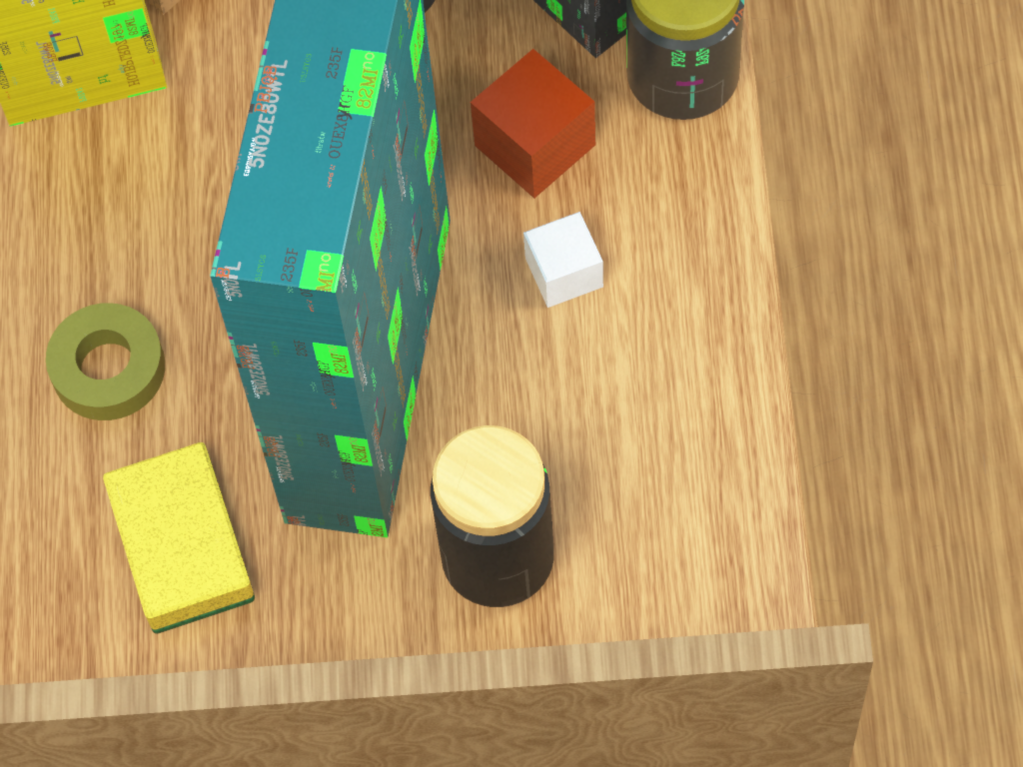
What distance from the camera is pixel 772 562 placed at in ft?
5.13

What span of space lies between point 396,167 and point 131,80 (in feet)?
1.05

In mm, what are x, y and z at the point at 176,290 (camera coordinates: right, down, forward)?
(-197, -55, 1651)

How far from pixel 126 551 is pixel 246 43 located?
348 mm

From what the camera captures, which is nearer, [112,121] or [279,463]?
[279,463]

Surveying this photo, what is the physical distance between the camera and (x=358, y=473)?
150.0 cm

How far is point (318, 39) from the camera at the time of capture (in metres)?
1.36

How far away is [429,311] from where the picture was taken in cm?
162.3

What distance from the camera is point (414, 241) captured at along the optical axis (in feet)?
5.01

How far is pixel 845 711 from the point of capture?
1445mm

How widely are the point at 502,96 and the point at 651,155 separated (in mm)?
102

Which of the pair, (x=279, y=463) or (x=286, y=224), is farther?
(x=279, y=463)

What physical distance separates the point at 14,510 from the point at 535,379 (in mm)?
306

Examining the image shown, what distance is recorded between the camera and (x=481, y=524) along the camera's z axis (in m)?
1.45

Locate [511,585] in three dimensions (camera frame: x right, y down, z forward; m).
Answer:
(0.000, 0.110, 1.526)

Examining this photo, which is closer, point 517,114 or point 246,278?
point 246,278

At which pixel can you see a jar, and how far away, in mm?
(493, 516), 1454 mm

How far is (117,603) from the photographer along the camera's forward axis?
1570mm
